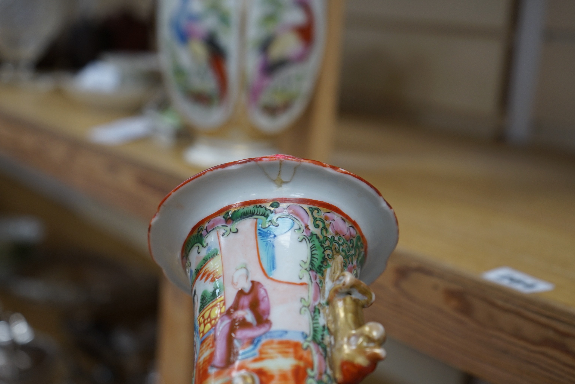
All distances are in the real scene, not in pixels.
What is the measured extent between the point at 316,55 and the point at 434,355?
37 centimetres

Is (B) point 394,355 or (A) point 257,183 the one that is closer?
(A) point 257,183

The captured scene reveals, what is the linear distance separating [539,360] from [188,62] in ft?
1.53

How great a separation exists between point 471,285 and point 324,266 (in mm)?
206

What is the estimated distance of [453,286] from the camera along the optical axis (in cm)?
50

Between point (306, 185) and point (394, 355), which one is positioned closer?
point (306, 185)

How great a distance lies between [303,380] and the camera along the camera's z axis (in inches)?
11.4

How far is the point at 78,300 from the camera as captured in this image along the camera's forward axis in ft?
4.11

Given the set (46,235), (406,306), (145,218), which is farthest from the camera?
(46,235)

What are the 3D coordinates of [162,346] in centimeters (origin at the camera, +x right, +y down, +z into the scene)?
(-16, 20, 81)

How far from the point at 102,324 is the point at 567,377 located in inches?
40.4

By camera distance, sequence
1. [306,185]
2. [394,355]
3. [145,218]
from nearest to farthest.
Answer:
[306,185] → [145,218] → [394,355]

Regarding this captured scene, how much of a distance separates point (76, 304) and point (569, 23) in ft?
3.40

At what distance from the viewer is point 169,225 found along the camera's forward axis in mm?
357

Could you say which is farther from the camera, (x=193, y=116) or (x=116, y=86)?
(x=116, y=86)

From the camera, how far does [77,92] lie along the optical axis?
109 cm

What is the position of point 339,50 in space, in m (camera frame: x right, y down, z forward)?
(0.07, -0.19, 0.82)

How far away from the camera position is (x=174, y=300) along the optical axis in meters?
0.77

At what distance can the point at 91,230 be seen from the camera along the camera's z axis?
67.0 inches

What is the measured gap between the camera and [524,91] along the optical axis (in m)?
1.10

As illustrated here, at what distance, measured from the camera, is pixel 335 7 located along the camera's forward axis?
28.2 inches

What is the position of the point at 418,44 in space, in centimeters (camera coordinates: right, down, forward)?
(26, -29, 124)

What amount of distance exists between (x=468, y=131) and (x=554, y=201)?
472 mm
